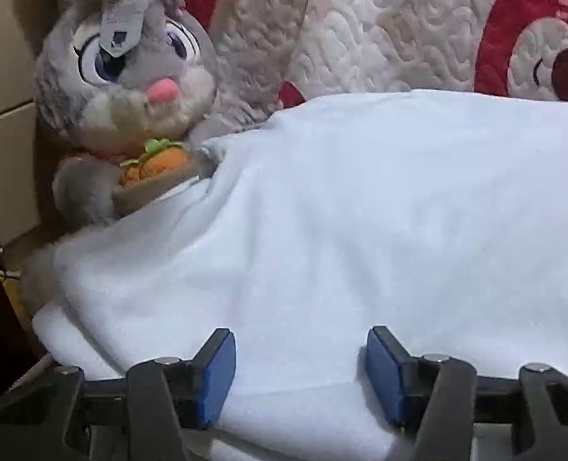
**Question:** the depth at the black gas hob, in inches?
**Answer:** No black gas hob in view, so I can't say.

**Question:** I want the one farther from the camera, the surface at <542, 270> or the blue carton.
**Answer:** I don't see a blue carton.

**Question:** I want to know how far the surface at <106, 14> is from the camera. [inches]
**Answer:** 14.2in.

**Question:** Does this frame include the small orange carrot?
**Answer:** Yes.

